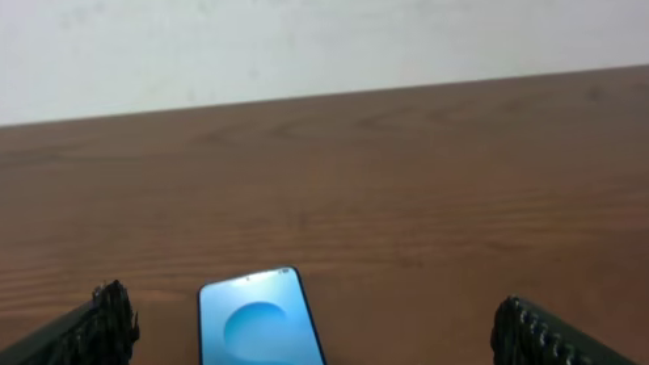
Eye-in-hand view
Input: Tell me the distance between the camera and the surface at (395, 348). Report lengths in m.
Output: 0.276 m.
Input: Range to the surface at (591, 261) (m)?
Output: 0.334 m.
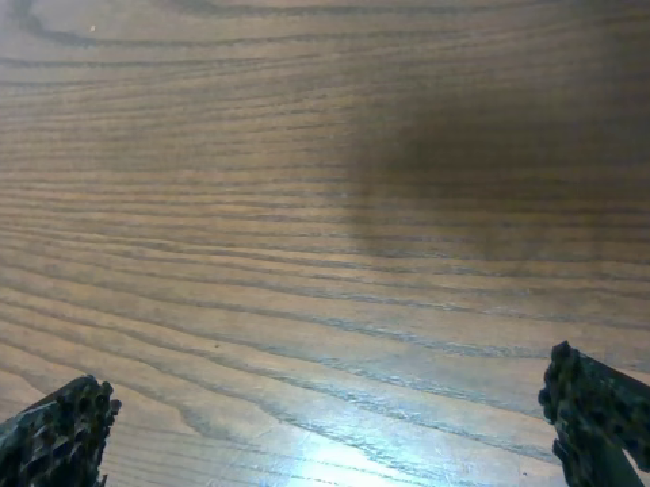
Input: Tell me the distance between the camera and the surface at (392, 288). Report lengths in m.
Output: 0.192 m.
Input: Range to the surface at (539, 397) (m)?
Output: 0.093 m.
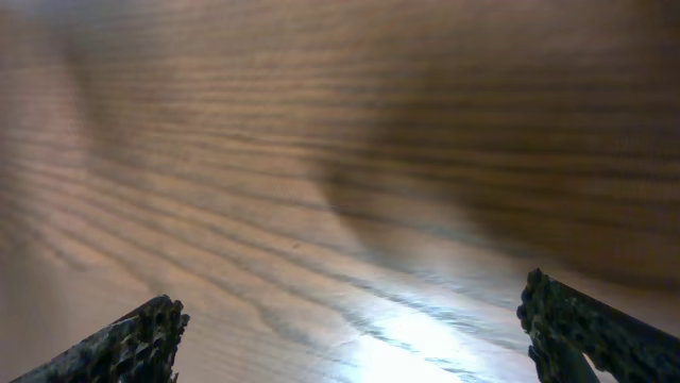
Input: Tell me the distance between the camera and the surface at (243, 17). Report lengths in m.
Output: 0.169 m.
Input: Range to the surface at (653, 199) (m)?
Output: 0.102 m.
